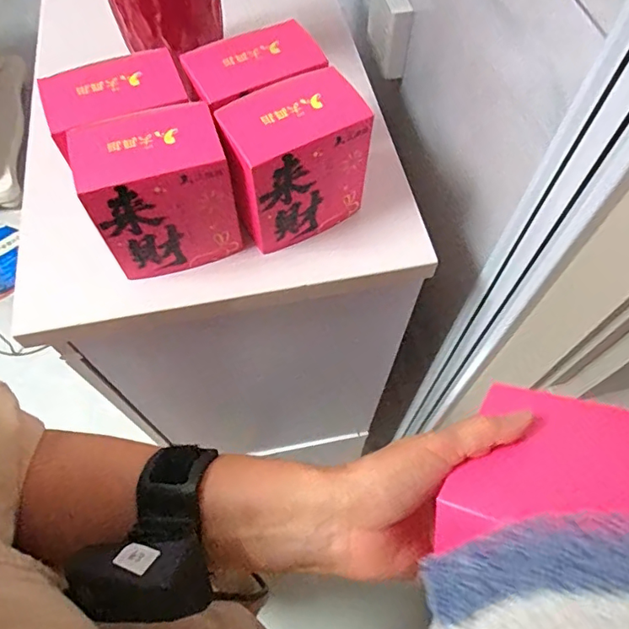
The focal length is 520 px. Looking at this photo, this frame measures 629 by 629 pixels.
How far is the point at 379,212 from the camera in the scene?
477mm

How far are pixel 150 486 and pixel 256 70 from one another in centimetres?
31.3

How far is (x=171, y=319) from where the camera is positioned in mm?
443

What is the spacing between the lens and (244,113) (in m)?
0.377

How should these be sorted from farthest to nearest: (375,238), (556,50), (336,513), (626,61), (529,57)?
(375,238)
(529,57)
(556,50)
(626,61)
(336,513)

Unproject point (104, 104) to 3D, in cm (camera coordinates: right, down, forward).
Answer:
(-15.8, -15.8, 38.6)

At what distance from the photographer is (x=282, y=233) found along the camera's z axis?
1.433 feet

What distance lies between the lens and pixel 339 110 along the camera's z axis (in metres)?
0.380

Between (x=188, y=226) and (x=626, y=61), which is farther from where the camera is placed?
(x=188, y=226)

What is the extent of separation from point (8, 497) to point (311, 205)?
287 mm

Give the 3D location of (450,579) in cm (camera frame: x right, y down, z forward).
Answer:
(5.8, 11.3, 22.1)

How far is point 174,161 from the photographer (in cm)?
35.8

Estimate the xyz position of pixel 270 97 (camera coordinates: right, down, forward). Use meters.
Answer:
(-0.033, -0.163, 0.386)

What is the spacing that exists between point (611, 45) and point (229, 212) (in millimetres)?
273

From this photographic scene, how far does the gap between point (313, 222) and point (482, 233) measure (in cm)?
18.2

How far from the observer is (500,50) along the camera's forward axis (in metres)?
0.443

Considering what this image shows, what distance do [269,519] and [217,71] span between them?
327mm

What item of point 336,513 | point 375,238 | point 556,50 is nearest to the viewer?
point 336,513

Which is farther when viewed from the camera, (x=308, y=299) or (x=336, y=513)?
(x=308, y=299)

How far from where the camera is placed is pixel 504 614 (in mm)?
210

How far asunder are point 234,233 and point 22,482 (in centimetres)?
23.5

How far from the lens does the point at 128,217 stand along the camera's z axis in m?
0.374

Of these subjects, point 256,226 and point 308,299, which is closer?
point 256,226
